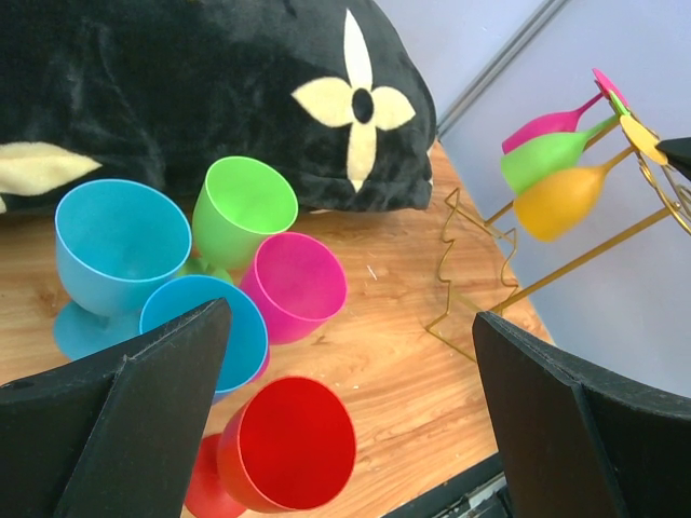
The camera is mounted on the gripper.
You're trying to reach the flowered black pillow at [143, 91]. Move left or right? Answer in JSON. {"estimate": "left"}
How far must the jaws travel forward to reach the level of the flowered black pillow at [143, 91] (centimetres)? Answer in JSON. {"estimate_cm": 24.1}
